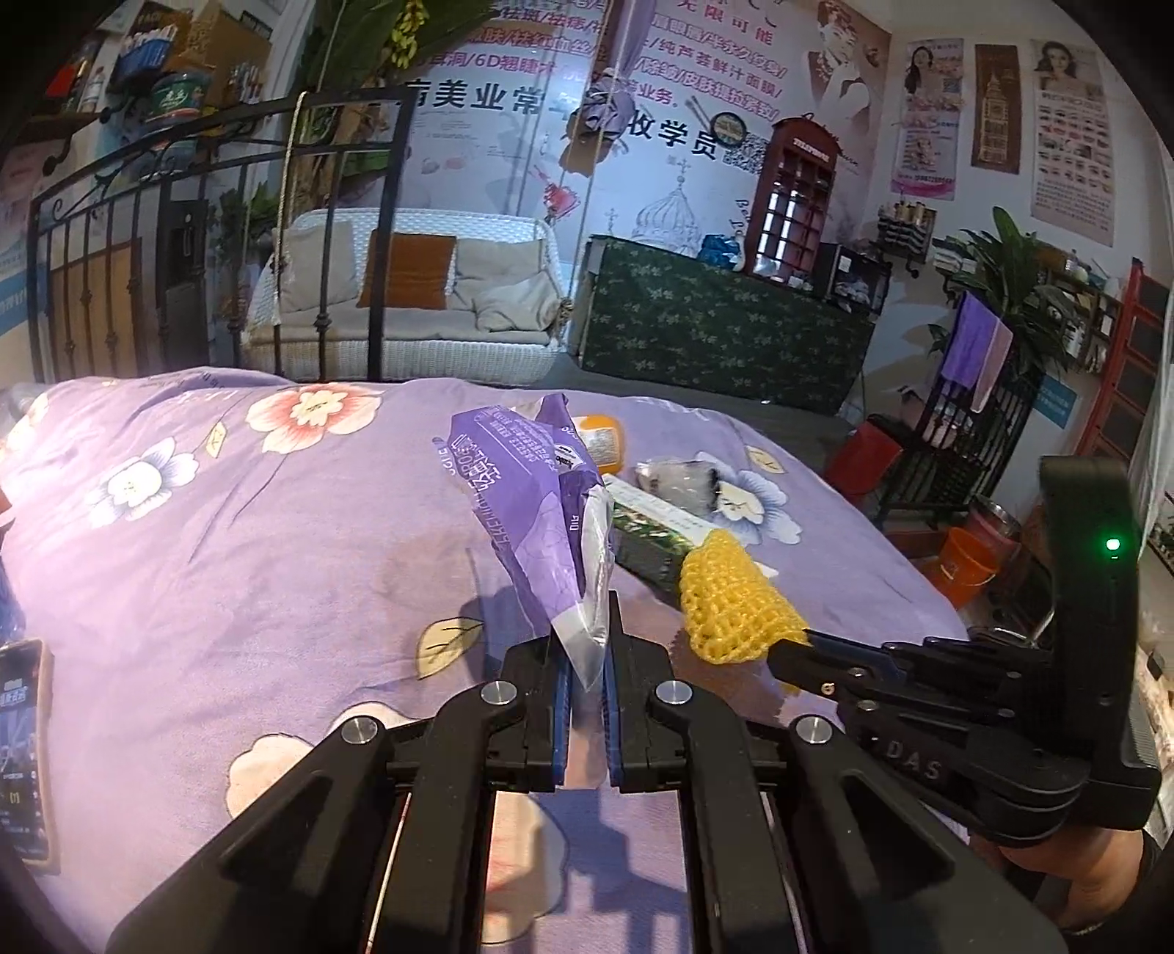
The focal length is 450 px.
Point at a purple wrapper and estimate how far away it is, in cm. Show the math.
Position in the image: (544, 505)
Edges: (501, 560), (609, 511)
Size in pixels = √((609 − 501)² + (560 − 511)²) = 119 px
Real size ≈ 2.8 cm
Distance from the camera = focal length × real size ÷ size in pixels = 450 × 2.8 ÷ 119 = 10.6 cm
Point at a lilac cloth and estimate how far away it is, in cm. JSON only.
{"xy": [246, 591], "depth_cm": 22.3}
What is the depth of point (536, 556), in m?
0.10
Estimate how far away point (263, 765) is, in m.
0.14
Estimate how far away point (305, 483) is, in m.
0.33
